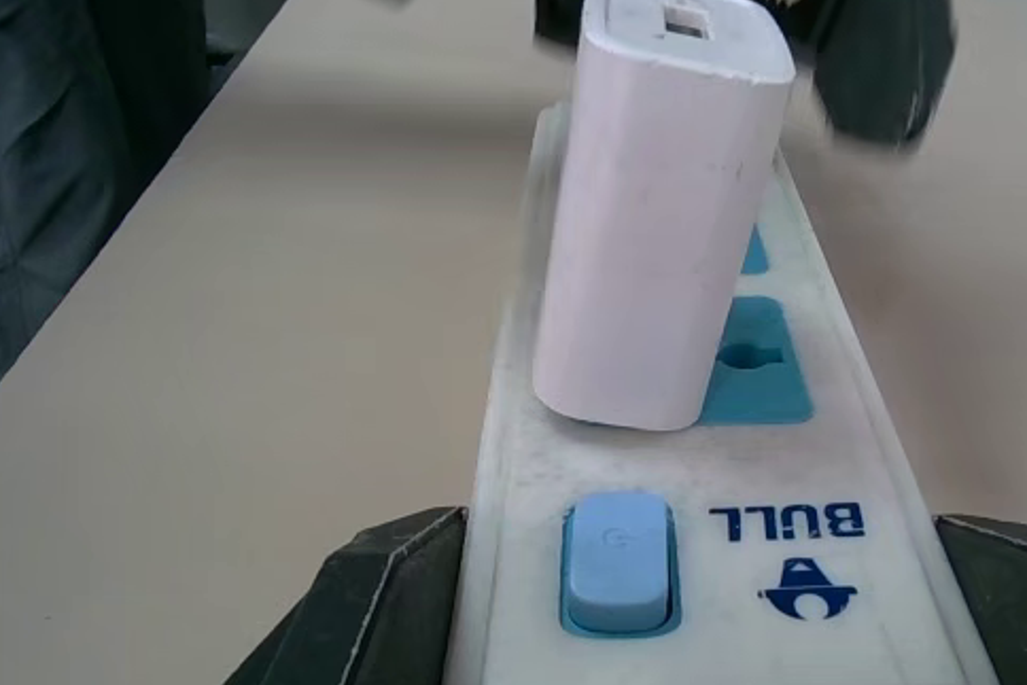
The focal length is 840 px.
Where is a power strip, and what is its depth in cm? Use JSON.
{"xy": [809, 671], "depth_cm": 8.1}
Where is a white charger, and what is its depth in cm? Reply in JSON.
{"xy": [682, 62], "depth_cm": 8.1}
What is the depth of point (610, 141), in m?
0.08
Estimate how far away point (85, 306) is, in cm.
18.1
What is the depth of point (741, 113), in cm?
8.3
